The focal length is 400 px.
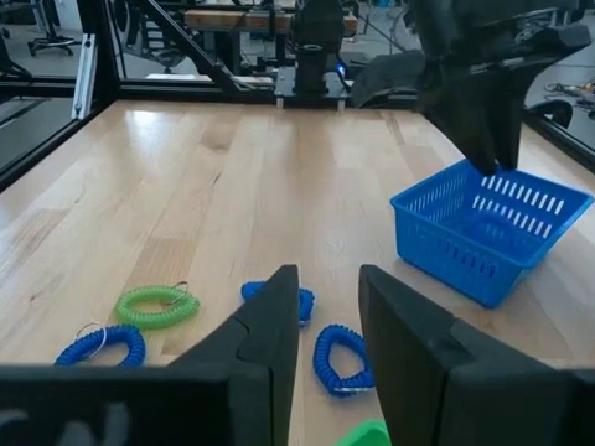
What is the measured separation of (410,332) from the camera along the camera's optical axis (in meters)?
0.072

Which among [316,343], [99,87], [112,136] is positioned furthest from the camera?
[99,87]

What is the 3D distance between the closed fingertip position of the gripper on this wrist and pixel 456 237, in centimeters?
23.1

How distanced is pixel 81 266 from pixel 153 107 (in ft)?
1.523

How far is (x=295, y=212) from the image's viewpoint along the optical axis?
1.411ft

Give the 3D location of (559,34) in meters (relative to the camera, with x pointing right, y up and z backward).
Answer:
(0.180, 0.130, -0.280)

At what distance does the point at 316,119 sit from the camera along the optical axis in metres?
0.693

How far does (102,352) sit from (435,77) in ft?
0.987

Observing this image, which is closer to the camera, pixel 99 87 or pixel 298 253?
pixel 298 253

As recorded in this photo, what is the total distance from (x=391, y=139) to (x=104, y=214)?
1.403 feet

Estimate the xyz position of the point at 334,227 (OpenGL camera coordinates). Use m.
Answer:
(0.037, -0.004, -0.410)

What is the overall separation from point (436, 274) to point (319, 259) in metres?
0.101

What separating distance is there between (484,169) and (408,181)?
191mm

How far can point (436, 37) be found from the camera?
29.8 cm

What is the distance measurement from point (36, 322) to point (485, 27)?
0.383 metres

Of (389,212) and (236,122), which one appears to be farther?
(236,122)

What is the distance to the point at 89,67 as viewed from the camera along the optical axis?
2.273ft

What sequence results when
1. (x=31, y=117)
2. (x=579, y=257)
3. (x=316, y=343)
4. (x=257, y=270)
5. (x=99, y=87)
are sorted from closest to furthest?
1. (x=316, y=343)
2. (x=257, y=270)
3. (x=579, y=257)
4. (x=31, y=117)
5. (x=99, y=87)

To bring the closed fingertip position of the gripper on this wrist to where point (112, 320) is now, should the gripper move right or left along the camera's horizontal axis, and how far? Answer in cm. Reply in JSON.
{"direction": "left", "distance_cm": 14.2}

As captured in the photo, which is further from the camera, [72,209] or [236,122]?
[236,122]

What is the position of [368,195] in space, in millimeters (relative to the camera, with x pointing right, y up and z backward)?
(83, 33, -473)

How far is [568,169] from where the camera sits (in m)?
0.563

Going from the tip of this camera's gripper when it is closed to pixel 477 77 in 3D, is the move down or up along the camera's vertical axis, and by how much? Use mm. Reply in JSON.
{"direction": "up", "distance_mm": 122}

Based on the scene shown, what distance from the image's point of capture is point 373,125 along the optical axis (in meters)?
0.678

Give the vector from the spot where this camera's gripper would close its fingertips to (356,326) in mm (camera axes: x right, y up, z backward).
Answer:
(36, -58, -189)

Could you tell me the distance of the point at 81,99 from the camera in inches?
26.39

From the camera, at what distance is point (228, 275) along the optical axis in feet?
1.108
